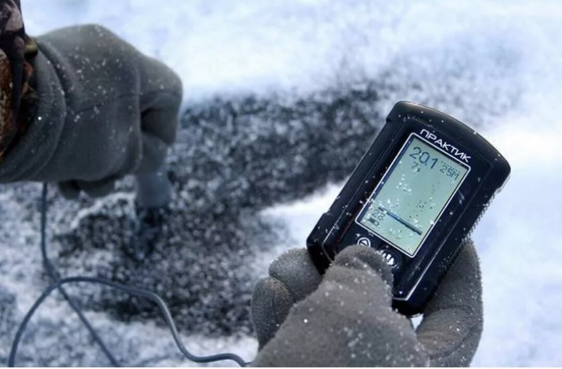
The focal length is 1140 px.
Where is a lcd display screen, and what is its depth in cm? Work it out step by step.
Pixel: (412, 194)
Edges: (383, 238), (442, 152)
Size in the image = √((442 − 383)² + (238 − 152)²) = 104 px
True size ≈ 5.5 cm
Distance from the camera = focal length × true size ÷ size in the image = 1140 × 5.5 ÷ 104 = 60.3 cm
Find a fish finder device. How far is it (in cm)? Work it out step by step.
Pixel: (413, 199)
Edges: (322, 270), (465, 125)
Size in the image = √((465 − 322)² + (270 − 125)²) = 204 px
True size ≈ 10.7 cm
Distance from the camera = focal length × true size ÷ size in the image = 1140 × 10.7 ÷ 204 = 59.8 cm
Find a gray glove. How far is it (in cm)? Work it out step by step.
Pixel: (363, 315)
Edges: (252, 312), (481, 317)
Size in the image = √((481 − 252)² + (317 − 312)²) = 229 px
True size ≈ 10.8 cm
Distance from the camera = focal length × true size ÷ size in the image = 1140 × 10.8 ÷ 229 = 53.8 cm
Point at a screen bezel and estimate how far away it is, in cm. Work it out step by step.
Pixel: (384, 180)
Edges: (380, 238), (441, 148)
Size in the image = √((441 − 380)² + (238 − 148)²) = 109 px
True size ≈ 5.7 cm
Distance from the camera = focal length × true size ÷ size in the image = 1140 × 5.7 ÷ 109 = 59.6 cm
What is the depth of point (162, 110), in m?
0.79
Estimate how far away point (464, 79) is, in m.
0.87
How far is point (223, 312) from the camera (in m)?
0.84
